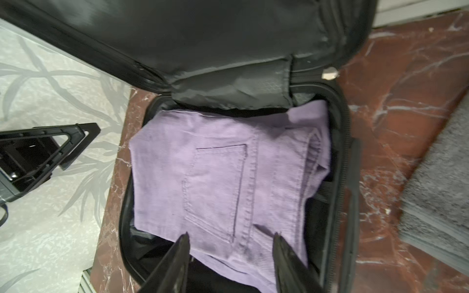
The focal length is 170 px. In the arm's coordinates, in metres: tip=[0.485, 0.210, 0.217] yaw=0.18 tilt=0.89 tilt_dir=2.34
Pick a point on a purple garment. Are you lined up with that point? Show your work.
Purple garment: pixel (227, 175)
Where the gripper would land if lowered straight down: (282, 216)
Offset right in the picture ~ -0.086 m
Offset up in the picture ~ 0.047 m
Picture right, in the arm's axes = (cos(yaw), sin(yaw)) = (cos(0.18), sin(0.18)) = (0.984, 0.179)
Picture up, in the arm's axes = (-sin(yaw), cos(yaw)) = (-0.179, 0.984)
Move = offset right * picture right + offset up * picture up = -0.086 * (0.984, 0.179) + 0.047 * (-0.179, 0.984) = (-0.093, 0.031) m
Target = tip + move = (0.485, 0.210) + (-0.093, 0.031) = (0.392, 0.241) m
Distance to move = sqrt((-0.093)**2 + 0.031**2) = 0.098 m
Lined up (within 0.02 m)? 0.098 >= 0.02, so no
